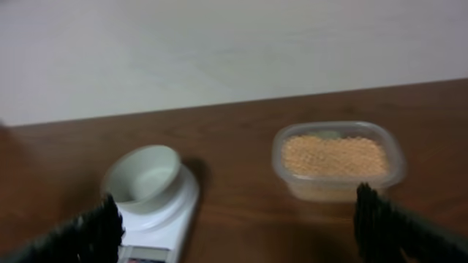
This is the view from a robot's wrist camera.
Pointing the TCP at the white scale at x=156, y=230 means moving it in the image down.
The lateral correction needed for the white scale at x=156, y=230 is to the left.
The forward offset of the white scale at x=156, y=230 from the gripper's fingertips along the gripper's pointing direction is 18.4 cm.
